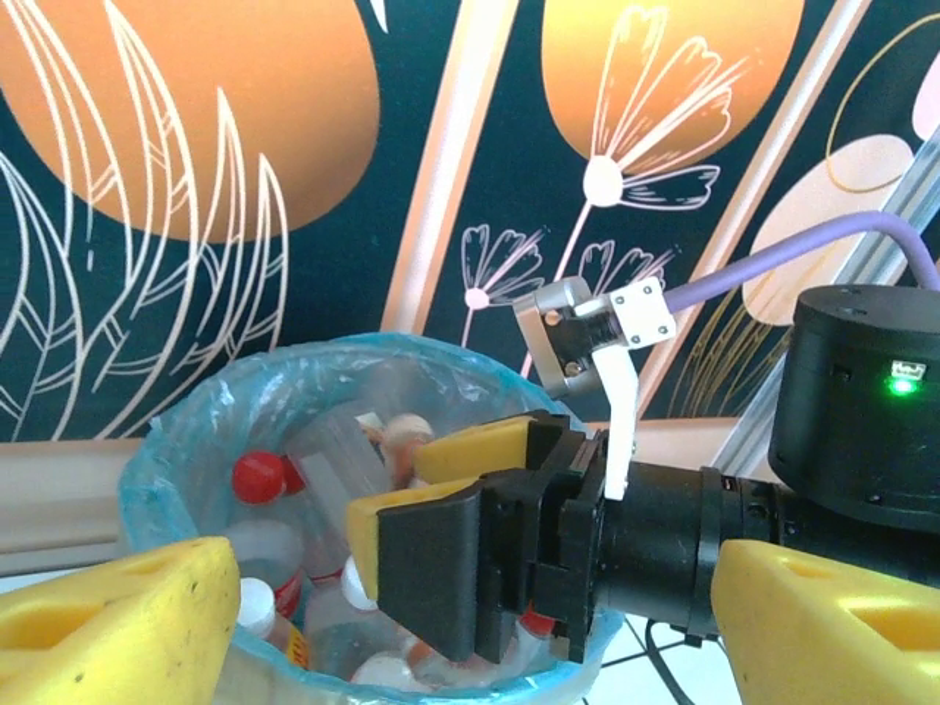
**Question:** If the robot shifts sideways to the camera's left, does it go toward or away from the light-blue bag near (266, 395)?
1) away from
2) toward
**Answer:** 2

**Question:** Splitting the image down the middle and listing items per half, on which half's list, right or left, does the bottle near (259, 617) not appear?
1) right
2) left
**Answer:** 1

